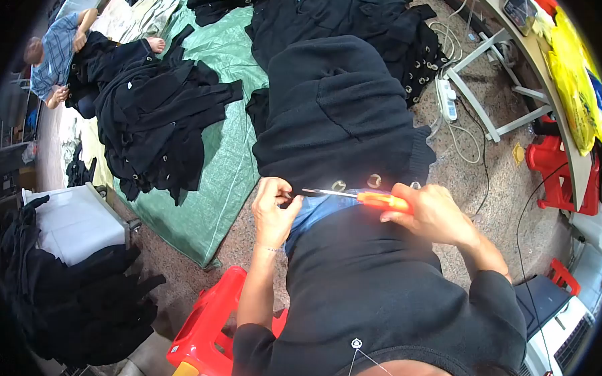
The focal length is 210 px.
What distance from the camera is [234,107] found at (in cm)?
75.3

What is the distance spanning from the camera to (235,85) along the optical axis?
0.713 m

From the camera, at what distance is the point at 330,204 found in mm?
377

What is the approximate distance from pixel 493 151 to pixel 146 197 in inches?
67.60

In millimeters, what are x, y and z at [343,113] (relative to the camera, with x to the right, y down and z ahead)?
(69, -122, 319)

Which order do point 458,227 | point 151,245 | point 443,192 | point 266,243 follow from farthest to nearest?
point 151,245
point 266,243
point 443,192
point 458,227

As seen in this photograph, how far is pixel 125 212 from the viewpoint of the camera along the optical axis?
938 millimetres

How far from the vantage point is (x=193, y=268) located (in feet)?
3.011

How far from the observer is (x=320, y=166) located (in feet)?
1.163

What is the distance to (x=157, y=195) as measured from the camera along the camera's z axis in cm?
87.1

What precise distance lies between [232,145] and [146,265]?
975 millimetres

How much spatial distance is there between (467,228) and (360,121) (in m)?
0.236

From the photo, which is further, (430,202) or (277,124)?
(277,124)

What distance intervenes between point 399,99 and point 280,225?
0.312m

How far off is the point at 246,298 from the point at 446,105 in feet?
2.895

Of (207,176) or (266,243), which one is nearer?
(266,243)

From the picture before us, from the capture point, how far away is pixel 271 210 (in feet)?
1.123

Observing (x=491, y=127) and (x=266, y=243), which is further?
(x=491, y=127)

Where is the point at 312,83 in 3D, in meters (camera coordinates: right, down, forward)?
(0.019, -0.174, 0.311)

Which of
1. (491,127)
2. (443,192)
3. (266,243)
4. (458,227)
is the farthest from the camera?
(491,127)

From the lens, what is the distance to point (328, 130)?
33.1 centimetres

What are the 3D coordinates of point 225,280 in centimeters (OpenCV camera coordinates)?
(-34.4, 41.5, 81.6)

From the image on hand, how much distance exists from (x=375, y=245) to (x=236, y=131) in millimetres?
678
